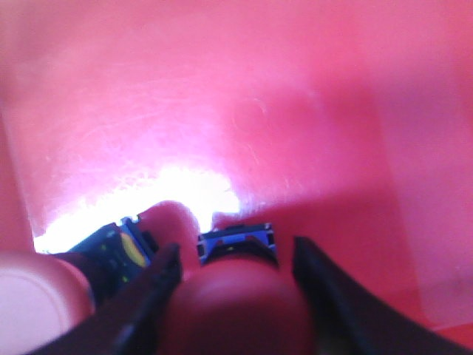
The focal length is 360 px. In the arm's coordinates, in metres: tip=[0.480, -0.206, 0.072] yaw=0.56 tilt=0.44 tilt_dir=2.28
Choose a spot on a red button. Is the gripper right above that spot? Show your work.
Red button: at (236, 296)
Where the gripper would land: (243, 268)
Offset right in the image: about 0.000 m
Offset up in the image: about 0.000 m
Image right, in the arm's axes = (cos(yaw), sin(yaw)) = (cos(0.56), sin(0.56)) = (0.847, 0.531)
Image up, in the arm's axes = (-sin(yaw), cos(yaw)) = (-0.531, 0.847)
Move = offset right * image right + offset up * image up = 0.000 * (0.847, 0.531) + 0.000 * (-0.531, 0.847) = (0.000, 0.000) m
Goal = tip + move = (0.480, -0.206) + (0.000, 0.000) = (0.480, -0.206) m
Length of the move = sqrt(0.000^2 + 0.000^2) = 0.000 m
Lined up (within 0.02 m)? 0.000 < 0.02, so yes
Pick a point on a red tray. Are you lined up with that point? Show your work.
Red tray: at (295, 111)
Where the gripper would land: (243, 268)
Offset right in the image: about 0.022 m
Offset up in the image: about 0.059 m
Image right, in the arm's axes = (cos(yaw), sin(yaw)) = (cos(0.56), sin(0.56)) = (0.847, 0.531)
Image up, in the arm's axes = (-sin(yaw), cos(yaw)) = (-0.531, 0.847)
Move = offset right * image right + offset up * image up = 0.022 * (0.847, 0.531) + 0.059 * (-0.531, 0.847) = (-0.013, 0.062) m
Goal = tip + move = (0.480, -0.206) + (-0.013, 0.062) = (0.467, -0.144) m
Length of the move = sqrt((-0.013)^2 + 0.062^2) = 0.063 m
Lined up (within 0.02 m)? 0.063 >= 0.02, so no
